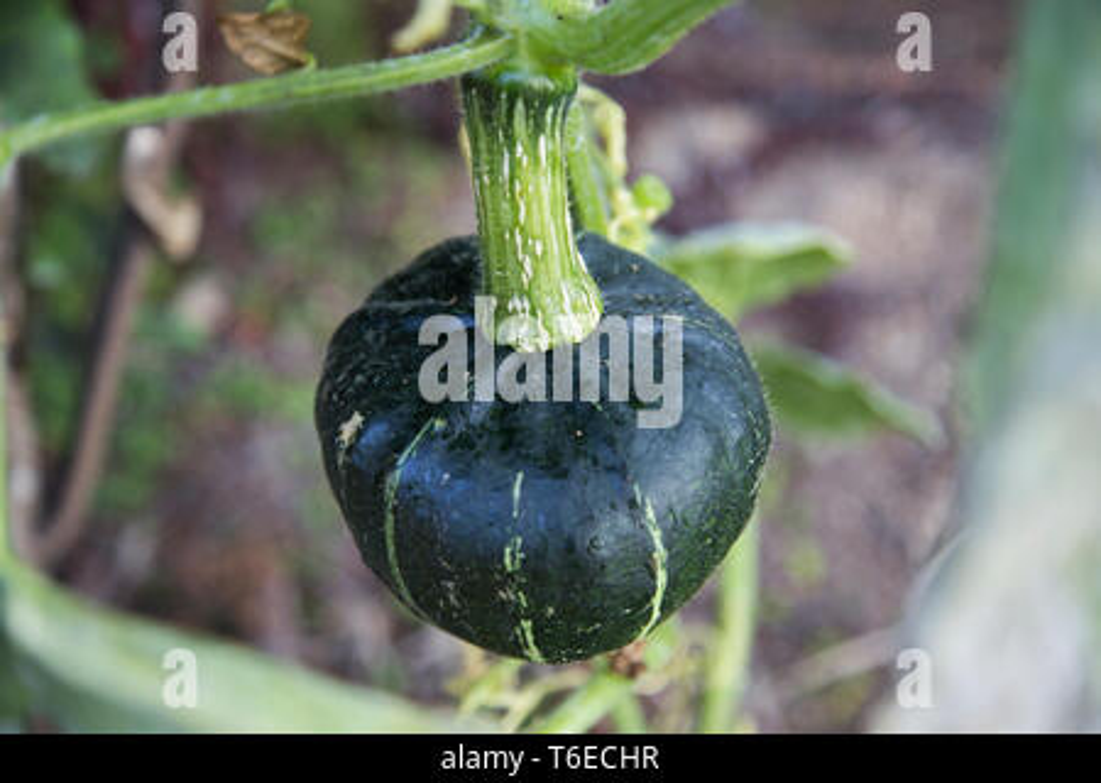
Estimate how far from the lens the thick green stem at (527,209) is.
Approximately 477 millimetres.

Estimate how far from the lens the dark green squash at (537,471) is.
Approximately 480 millimetres.

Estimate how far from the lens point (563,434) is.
Approximately 484 millimetres.

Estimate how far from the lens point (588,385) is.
Approximately 492 millimetres.

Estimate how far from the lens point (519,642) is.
Approximately 486 millimetres.

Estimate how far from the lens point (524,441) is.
Approximately 484 millimetres.

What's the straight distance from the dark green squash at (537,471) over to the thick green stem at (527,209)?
Approximately 69 millimetres.

